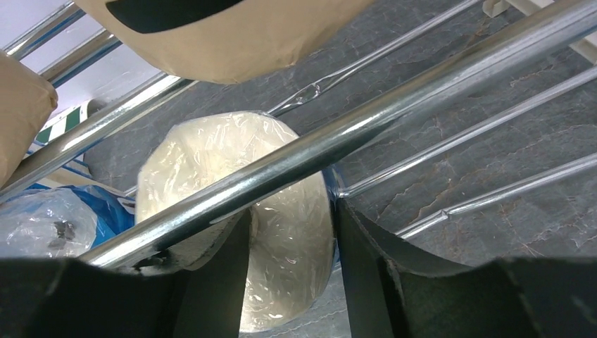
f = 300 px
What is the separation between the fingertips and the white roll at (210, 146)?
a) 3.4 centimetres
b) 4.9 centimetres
b)
